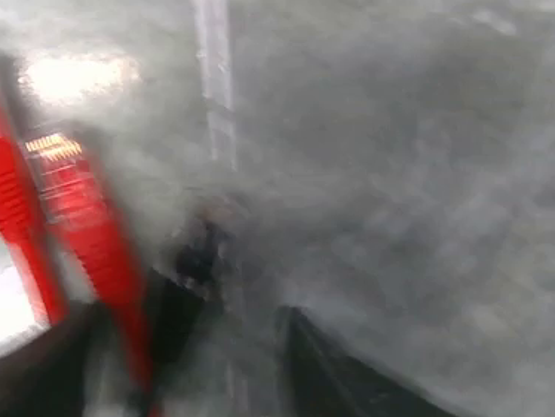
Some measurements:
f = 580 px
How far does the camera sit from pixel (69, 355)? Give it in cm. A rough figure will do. Estimated at 12 cm.
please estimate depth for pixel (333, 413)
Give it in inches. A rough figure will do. Pixel (333, 413) sits about 4 in away.
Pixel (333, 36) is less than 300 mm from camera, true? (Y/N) Y
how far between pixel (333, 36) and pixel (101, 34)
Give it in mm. About 56 mm apart.
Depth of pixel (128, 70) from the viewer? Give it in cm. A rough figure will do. It's 14 cm away.
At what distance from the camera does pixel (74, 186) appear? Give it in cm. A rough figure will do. That's 13 cm.
